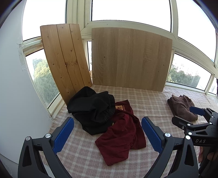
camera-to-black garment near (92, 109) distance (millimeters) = 302
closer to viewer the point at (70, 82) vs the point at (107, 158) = point at (107, 158)
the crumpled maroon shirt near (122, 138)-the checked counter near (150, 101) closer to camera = crumpled maroon shirt
